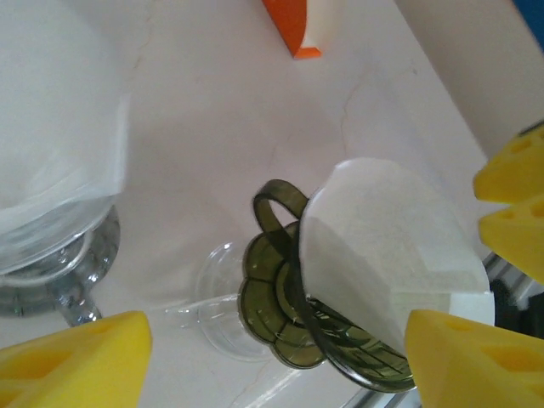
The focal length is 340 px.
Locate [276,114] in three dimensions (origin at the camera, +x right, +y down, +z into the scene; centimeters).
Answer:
(0.5, -10.6, 39.7)

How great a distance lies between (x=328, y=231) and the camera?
5.61 inches

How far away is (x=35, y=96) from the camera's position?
0.110m

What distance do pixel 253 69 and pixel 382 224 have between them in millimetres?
306

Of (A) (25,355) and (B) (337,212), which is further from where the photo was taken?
(B) (337,212)

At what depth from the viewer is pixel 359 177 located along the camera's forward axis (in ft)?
0.522

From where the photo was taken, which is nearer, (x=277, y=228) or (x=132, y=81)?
(x=277, y=228)

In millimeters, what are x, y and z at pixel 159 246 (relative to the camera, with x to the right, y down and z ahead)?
(-98, 37, 288)

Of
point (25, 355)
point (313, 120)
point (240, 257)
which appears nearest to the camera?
point (25, 355)

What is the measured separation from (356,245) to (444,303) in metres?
0.060

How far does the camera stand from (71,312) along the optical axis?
0.177 metres

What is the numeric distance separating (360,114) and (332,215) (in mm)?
363

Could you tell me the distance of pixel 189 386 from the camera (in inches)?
10.43

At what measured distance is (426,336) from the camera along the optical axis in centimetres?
8.3

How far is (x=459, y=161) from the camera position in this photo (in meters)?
0.547

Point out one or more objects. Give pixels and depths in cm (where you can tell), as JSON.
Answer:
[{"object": "dripper", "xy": [280, 315], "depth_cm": 21.1}, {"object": "filter", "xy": [387, 246]}]

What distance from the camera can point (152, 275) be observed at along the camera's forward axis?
27.8cm

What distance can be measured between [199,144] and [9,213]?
25.1cm
